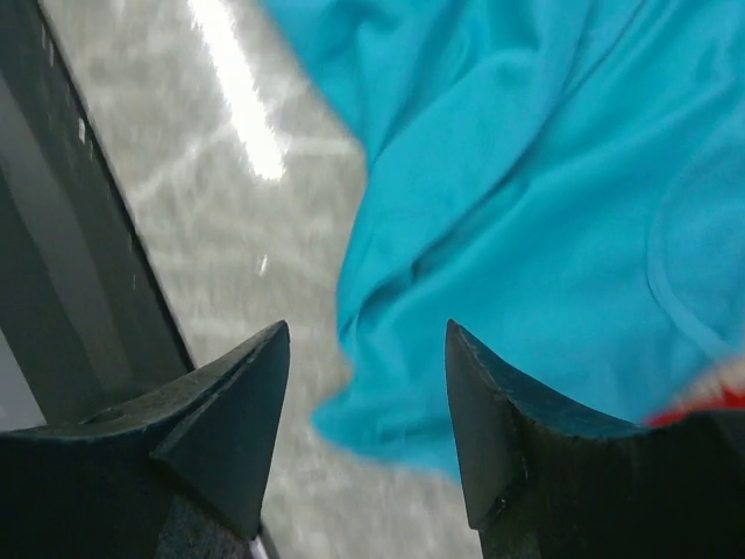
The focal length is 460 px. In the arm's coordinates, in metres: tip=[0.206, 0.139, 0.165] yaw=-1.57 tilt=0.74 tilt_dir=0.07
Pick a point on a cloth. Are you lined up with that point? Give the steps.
Cloth: at (554, 144)
Where the gripper would land if lowered straight down: (390, 278)
Gap right in the image ≈ 0.100 m
Gap up in the image ≈ 0.082 m
Image right, in the arm's axes = (cos(yaw), sin(yaw)) = (cos(-1.57), sin(-1.57)) = (0.001, -1.000)
Image up, in the arm's axes = (-sin(yaw), cos(yaw)) = (1.000, 0.001)
Move = gap right × image right + gap up × image up = 0.100 × (0.001, -1.000) + 0.082 × (1.000, 0.001) = (0.082, -0.100) m
Goal = tip + move = (0.206, 0.139) + (0.082, -0.100) = (0.288, 0.039) m
Length of the move = √(0.082² + (-0.100)²) = 0.129 m
Lined up (within 0.02 m)? 0.129 ≥ 0.02, so no
